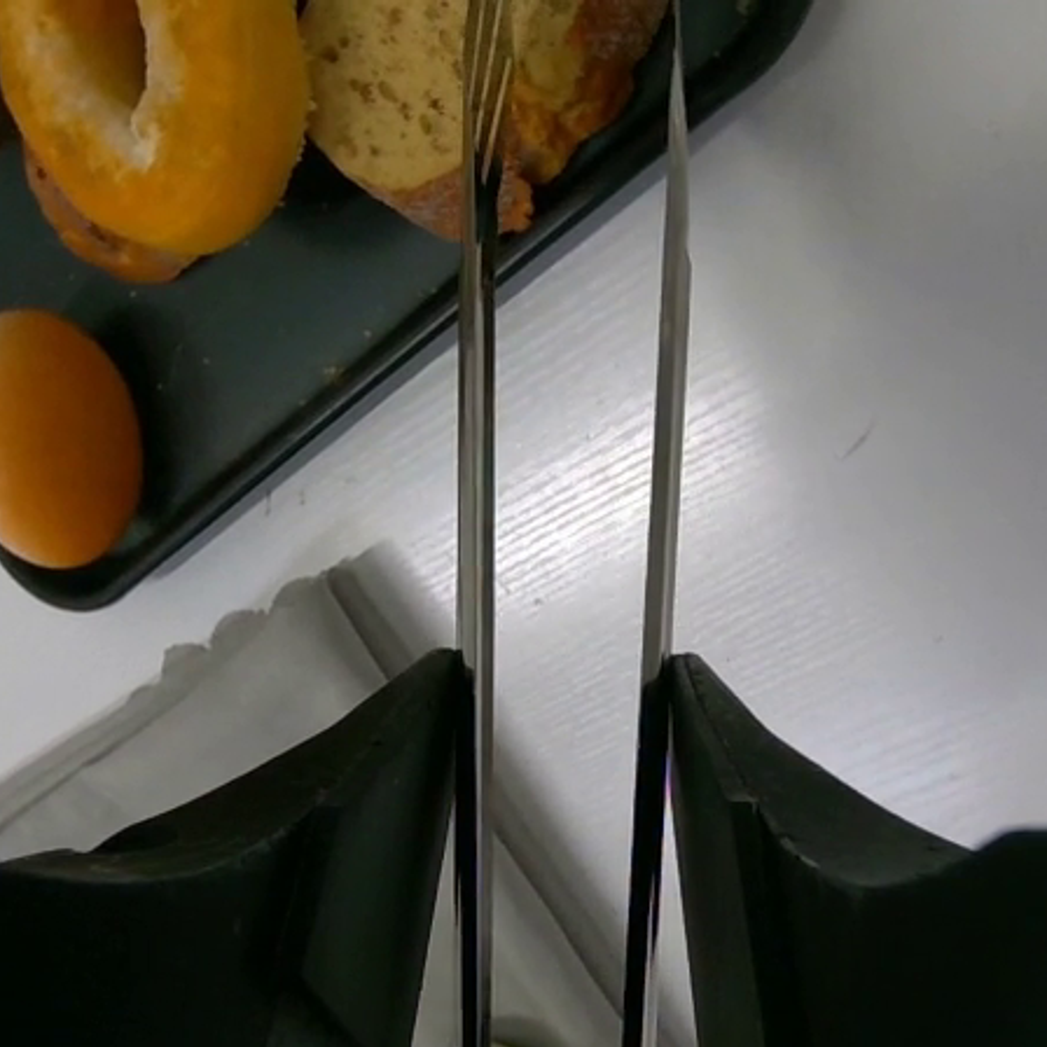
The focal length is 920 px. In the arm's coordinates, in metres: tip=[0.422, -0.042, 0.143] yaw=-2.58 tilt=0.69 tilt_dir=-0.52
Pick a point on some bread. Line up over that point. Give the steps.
Bread: pixel (543, 106)
Where the gripper would land: (740, 508)
Error right in the image ≈ -0.049 m
Error up in the image ≈ 0.105 m
Image right, in the arm's axes = (cos(yaw), sin(yaw)) = (cos(-2.58), sin(-2.58)) = (-0.846, -0.533)
Image up, in the arm's axes = (-sin(yaw), cos(yaw)) = (0.533, -0.846)
Move = error right * image right + error up * image up = -0.049 * (-0.846, -0.533) + 0.105 * (0.533, -0.846) = (0.097, -0.063) m
New position = tip + move = (0.422, -0.042) + (0.097, -0.063) = (0.519, -0.105) m
Distance to move = sqrt(0.097^2 + (-0.063)^2) = 0.116 m
Already lined up (within 0.02 m)? 0.116 >= 0.02, so no
